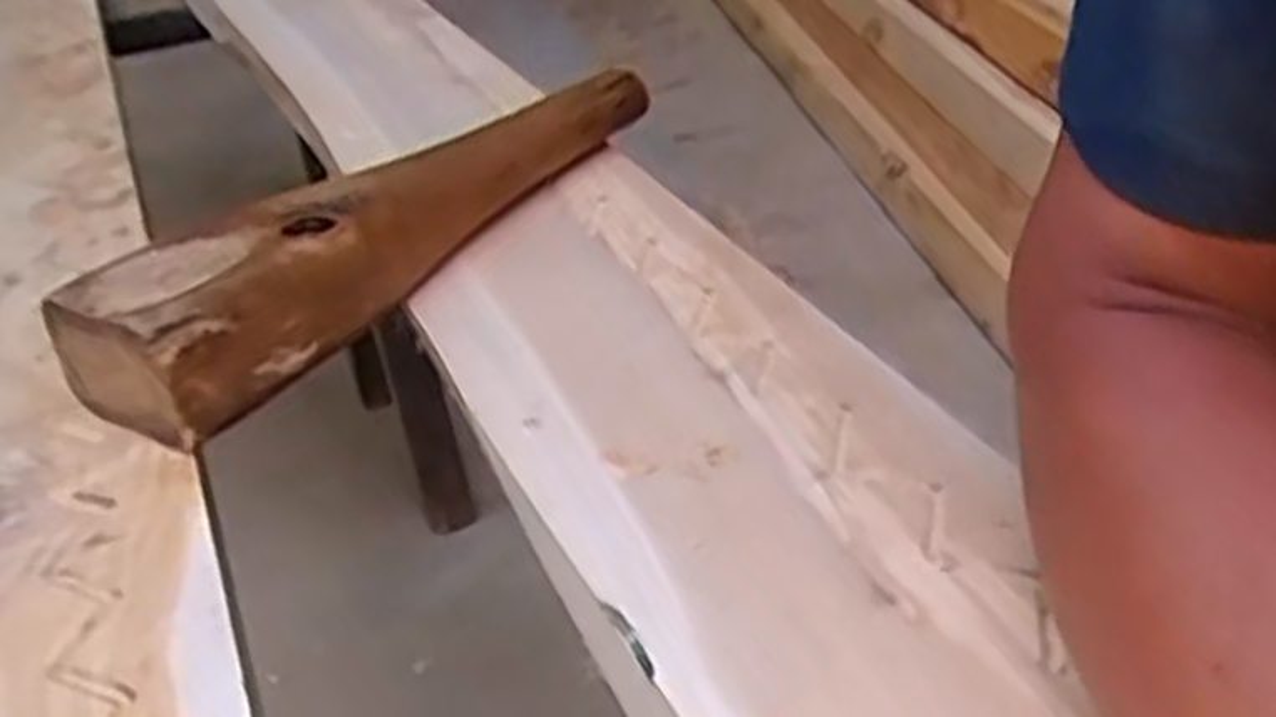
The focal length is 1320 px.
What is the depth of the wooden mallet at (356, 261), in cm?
51.0
